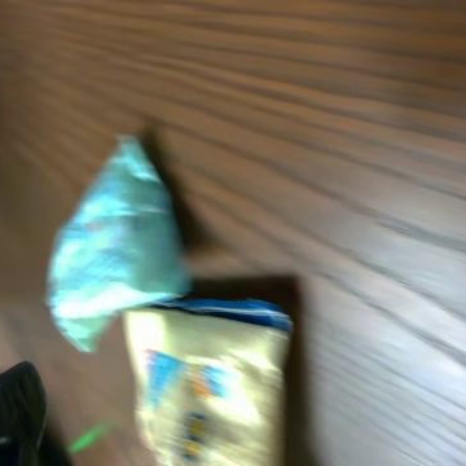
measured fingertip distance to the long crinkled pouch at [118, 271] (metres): 0.117
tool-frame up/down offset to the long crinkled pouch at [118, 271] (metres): down 0.027
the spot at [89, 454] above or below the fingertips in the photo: below
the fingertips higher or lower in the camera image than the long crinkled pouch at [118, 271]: lower
